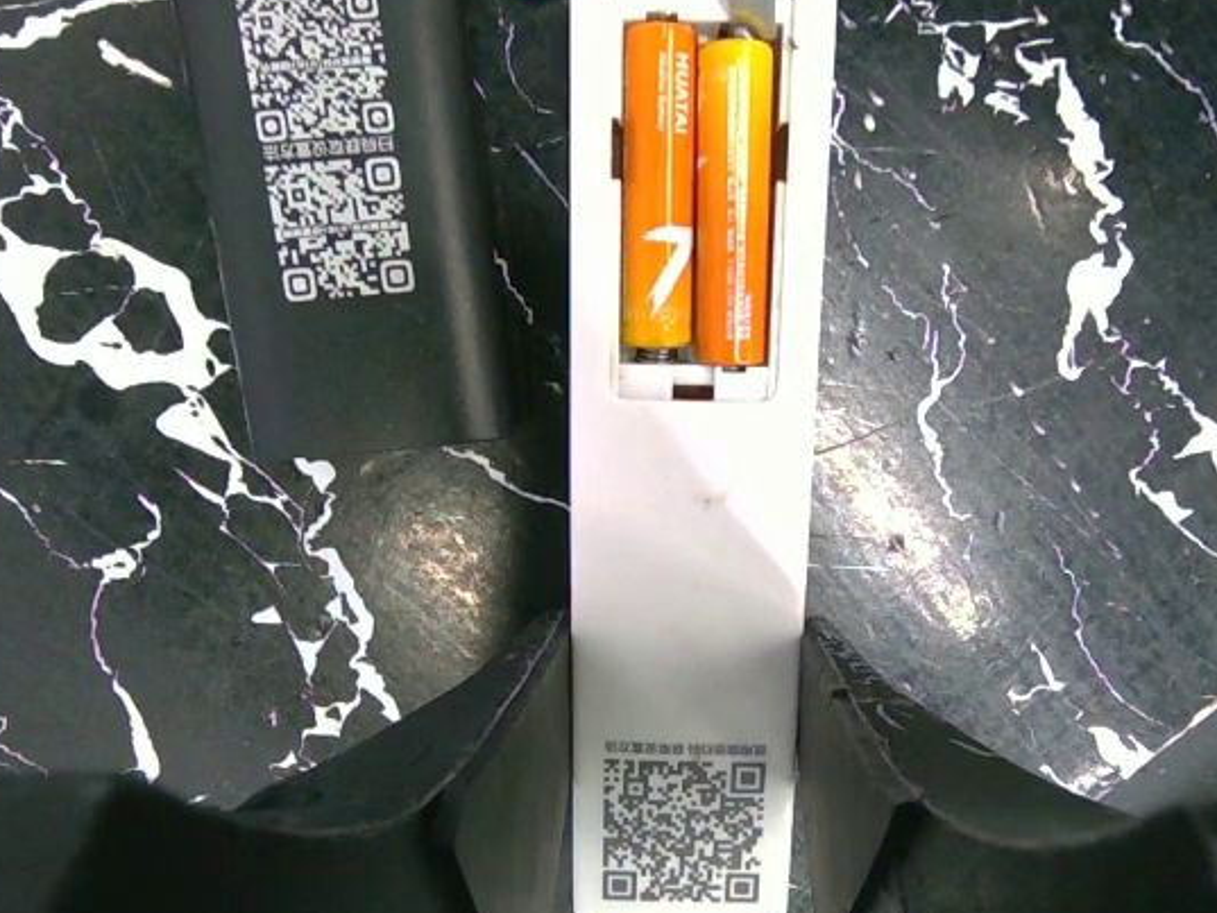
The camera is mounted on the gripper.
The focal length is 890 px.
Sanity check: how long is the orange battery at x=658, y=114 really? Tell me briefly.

Taking its longest dimension, the orange battery at x=658, y=114 measures about 1.8 inches.

